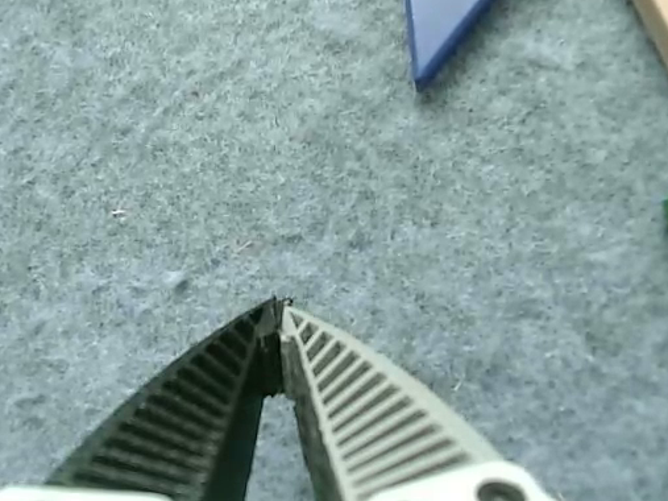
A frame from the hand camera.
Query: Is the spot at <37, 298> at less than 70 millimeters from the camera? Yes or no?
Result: no
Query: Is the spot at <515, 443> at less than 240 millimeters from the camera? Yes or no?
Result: yes
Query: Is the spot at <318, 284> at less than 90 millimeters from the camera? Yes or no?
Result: no
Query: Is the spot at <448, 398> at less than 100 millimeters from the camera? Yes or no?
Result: no
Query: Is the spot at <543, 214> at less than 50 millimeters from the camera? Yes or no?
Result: no
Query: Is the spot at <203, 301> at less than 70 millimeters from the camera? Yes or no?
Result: no
